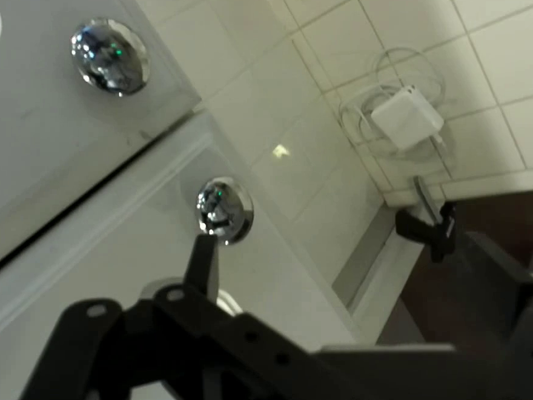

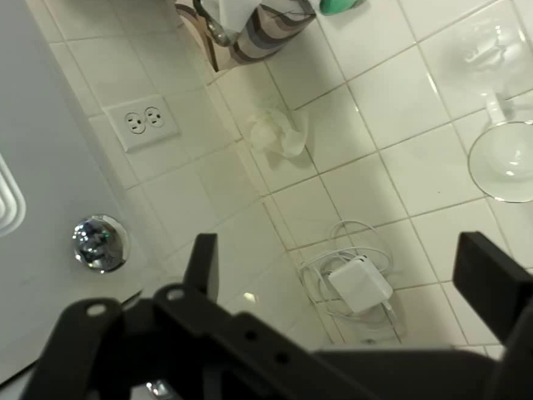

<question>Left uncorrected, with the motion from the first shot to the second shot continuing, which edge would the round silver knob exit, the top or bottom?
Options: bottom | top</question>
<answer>bottom</answer>
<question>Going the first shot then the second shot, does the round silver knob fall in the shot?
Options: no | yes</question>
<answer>yes</answer>
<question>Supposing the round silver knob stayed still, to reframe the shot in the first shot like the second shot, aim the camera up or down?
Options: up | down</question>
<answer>up</answer>
